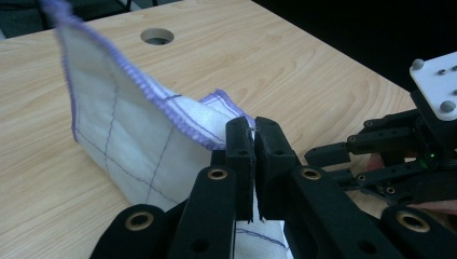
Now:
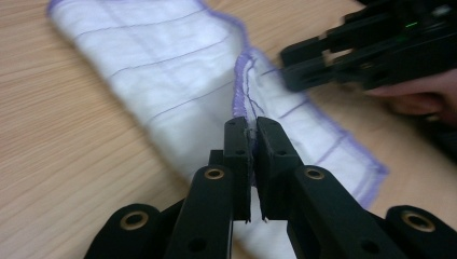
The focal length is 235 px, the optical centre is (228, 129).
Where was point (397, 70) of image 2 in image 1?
[422, 195]
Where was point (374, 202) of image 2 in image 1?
out of view
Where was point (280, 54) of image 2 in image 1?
[305, 156]
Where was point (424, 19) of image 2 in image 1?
[444, 152]
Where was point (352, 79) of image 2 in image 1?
[378, 195]
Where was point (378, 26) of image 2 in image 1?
[400, 138]
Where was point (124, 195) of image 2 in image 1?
out of view
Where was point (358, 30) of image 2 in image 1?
[380, 140]
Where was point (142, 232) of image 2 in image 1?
on the gripper
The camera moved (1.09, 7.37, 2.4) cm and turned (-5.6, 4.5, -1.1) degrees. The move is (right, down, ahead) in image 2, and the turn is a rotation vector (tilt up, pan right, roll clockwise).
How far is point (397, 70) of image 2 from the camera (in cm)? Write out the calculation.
Match in image 1: (422, 195)
Lens distortion: small
With the camera's turn undone = (422, 195) rotated by (5.6, -4.5, 1.1) degrees = (388, 171)
Parallax in y = 171 - 70 = 101 px
Pixels from centre = 171 - 129 = 42 px
Depth = (focal length * move down - pixels from centre * move ahead) / parallax = (235 * 7.37 - 42 * 2.4) / 101 = (1731.95 - 100.8) / 101 = 1631.15 / 101 = 16.2 cm
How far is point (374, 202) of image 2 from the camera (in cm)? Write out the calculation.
Match in image 1: out of view, so can't triangulate
Estimated depth ~ 17.3 cm
